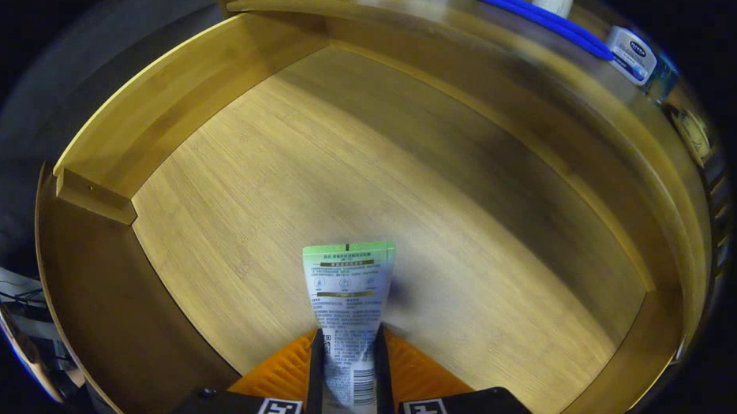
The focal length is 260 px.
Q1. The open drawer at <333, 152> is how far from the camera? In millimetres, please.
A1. Estimated at 186 mm.

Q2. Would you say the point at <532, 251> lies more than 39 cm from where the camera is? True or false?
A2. False.

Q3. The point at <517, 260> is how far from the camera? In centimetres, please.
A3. I'd estimate 15.4 cm.

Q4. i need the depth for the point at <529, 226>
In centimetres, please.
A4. It's about 16.3 cm away.

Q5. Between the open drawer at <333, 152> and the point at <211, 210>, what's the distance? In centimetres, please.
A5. I get 10.3 cm.

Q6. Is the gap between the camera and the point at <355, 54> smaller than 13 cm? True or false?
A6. False.

